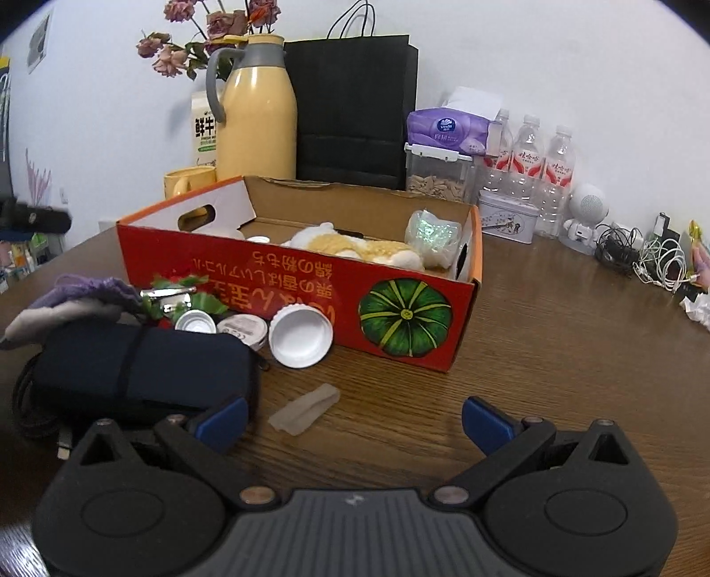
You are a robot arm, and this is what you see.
- What's the z-distance of the surface at [478, 141] from the camera, in meters? No need to be exact. Tell me briefly.
- That's 0.42 meters.
- Camera-to-surface at [546, 365] range, in meters? No need to be exact. Tell me briefly.
- Its depth is about 0.23 meters.
- Looking at this photo, what's the depth of the surface at [197, 388], in meters? No need to be exact. Tell me briefly.
- Roughly 0.16 meters from the viewpoint.
- What's the distance to the surface at [441, 427] from the camera position, in meters? No need to be exact. Tell me briefly.
- The depth is 0.18 meters.
- For this image, determine the depth of the surface at [79, 269]. (in meters) No need to be exact. Tell me briefly.
- I'd say 0.33 meters.
